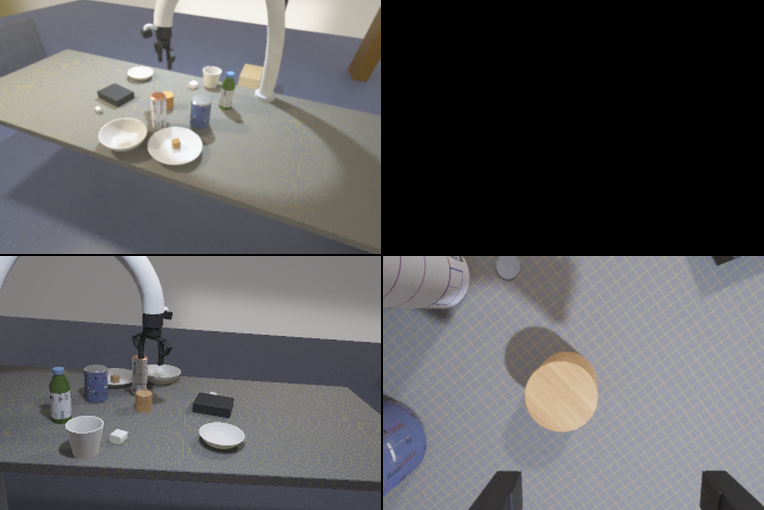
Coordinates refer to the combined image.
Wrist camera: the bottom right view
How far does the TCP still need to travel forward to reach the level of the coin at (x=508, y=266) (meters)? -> Approx. 0.167 meters
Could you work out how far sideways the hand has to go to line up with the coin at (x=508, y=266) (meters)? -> Left 0.073 meters
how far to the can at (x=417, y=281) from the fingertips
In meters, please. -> Approx. 0.162 meters
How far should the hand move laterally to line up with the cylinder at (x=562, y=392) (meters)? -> Left 0.027 meters
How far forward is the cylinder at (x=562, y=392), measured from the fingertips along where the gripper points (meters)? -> Approx. 0.112 meters
